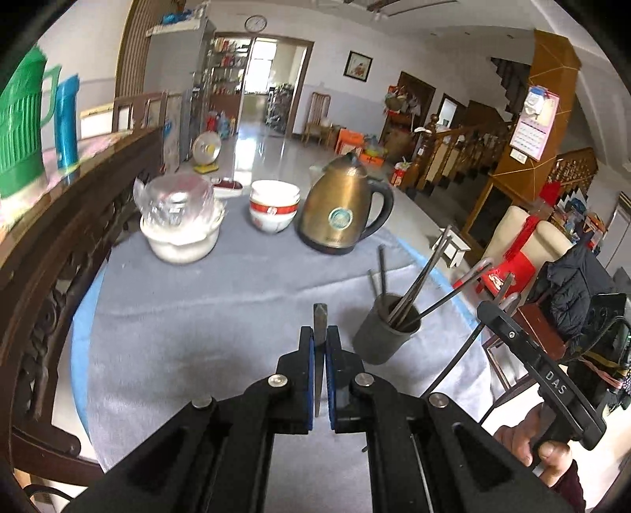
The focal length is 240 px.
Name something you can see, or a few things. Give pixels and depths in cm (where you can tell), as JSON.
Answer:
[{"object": "metal utensil", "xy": [318, 316]}, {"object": "holder", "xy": [385, 336], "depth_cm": 32.7}]

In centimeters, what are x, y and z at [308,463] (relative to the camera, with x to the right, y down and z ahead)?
(-0.7, 24.9, 24.1)

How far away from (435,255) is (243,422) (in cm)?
35.1

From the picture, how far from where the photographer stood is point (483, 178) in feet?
8.747

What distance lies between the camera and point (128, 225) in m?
0.527

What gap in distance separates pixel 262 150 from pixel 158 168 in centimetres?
284.0

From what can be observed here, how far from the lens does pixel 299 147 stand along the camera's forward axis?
365.6 cm

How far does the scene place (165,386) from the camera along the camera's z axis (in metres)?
0.266

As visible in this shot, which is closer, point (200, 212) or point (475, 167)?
point (200, 212)

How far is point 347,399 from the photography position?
3.25 inches

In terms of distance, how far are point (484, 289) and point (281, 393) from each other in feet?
7.381

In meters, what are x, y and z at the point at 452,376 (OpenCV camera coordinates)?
(0.267, 0.204, 0.382)

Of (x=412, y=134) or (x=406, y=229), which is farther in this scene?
(x=412, y=134)

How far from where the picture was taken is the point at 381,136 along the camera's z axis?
4.359 meters

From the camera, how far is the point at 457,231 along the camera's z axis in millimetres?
2191

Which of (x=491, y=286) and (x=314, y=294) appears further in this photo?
(x=491, y=286)

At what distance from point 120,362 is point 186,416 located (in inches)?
13.02

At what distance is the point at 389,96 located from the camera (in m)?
3.701
